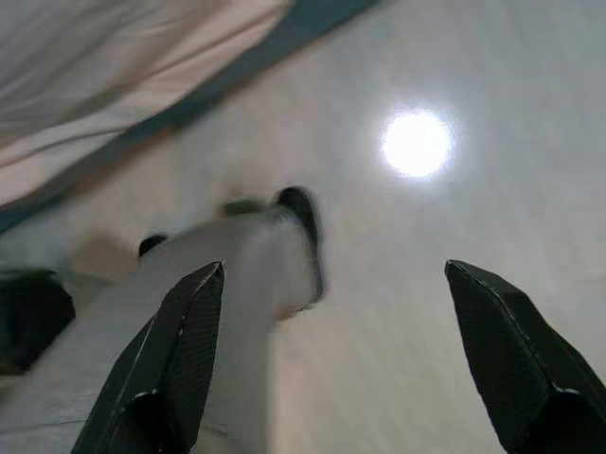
The distance between the camera and pixel (x=116, y=49) comes out to 11.0in.
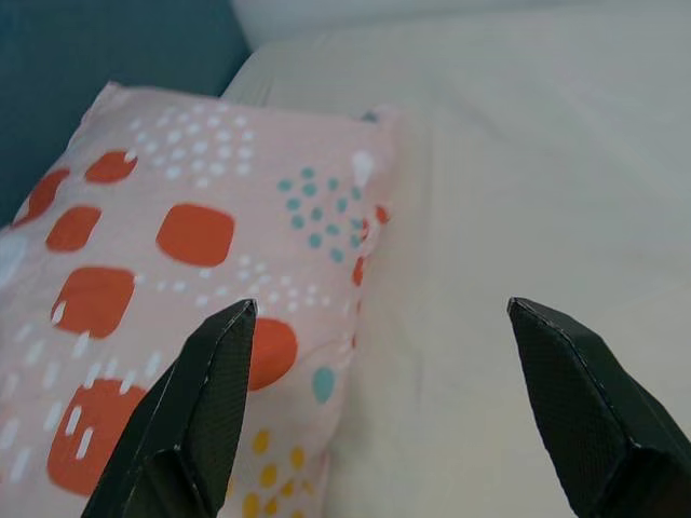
The distance between the camera and pixel (x=615, y=389) comes out to 2.9in.
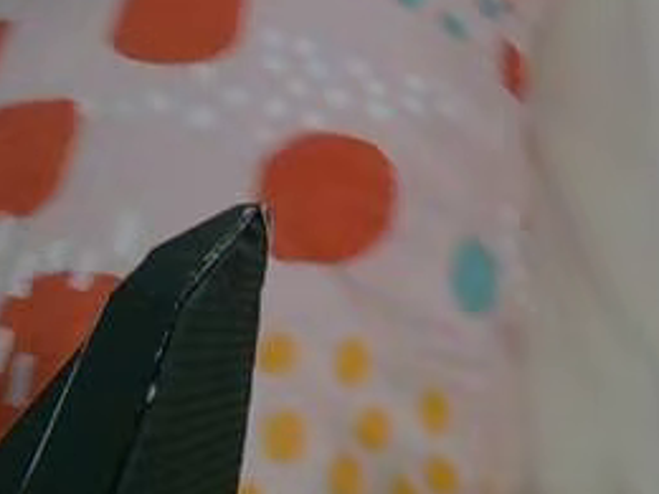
The distance between the camera and pixel (x=368, y=292) comes out to 14.0in.
